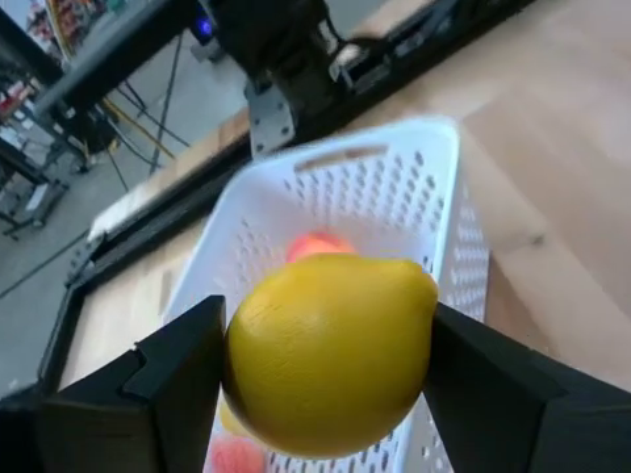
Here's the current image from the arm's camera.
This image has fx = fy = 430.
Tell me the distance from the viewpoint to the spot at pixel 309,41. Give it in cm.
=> About 35.3 cm.
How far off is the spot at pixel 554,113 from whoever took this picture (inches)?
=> About 11.9 in.
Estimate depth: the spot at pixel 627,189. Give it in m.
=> About 0.242 m.
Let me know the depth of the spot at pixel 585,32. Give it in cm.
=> About 32.8 cm.
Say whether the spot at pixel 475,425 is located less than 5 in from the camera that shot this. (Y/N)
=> Y.
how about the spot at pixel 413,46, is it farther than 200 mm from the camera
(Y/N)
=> Y.
